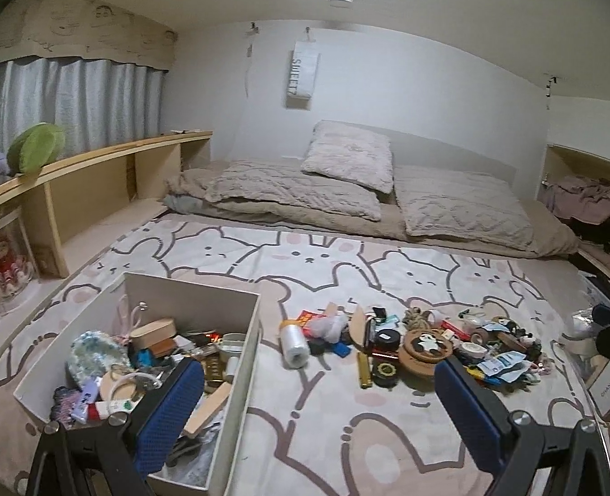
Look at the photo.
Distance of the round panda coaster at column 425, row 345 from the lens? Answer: around 43.6 centimetres
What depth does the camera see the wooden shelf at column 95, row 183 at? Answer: around 82.9 centimetres
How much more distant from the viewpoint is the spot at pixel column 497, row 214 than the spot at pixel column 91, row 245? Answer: around 32.9 centimetres
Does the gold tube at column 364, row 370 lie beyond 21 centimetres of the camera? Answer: yep
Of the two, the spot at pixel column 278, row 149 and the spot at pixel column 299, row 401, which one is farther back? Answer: the spot at pixel column 278, row 149
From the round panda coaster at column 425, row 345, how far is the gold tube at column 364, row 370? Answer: around 12.0 centimetres
